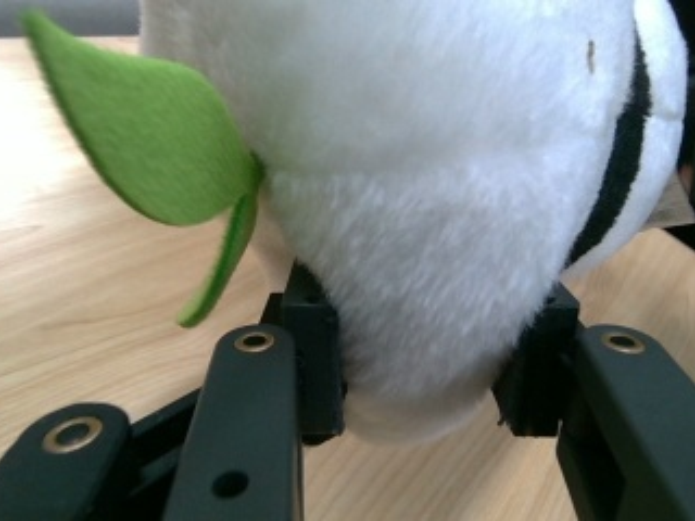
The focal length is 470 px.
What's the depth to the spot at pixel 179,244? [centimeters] Roughly 25.8 cm.
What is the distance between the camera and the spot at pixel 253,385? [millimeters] Roughly 65 mm.
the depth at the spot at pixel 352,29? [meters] Roughly 0.065 m.
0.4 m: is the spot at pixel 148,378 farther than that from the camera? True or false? False.
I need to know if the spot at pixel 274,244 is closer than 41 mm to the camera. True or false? False.
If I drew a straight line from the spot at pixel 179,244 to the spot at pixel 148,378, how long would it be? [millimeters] Roughly 83 mm.
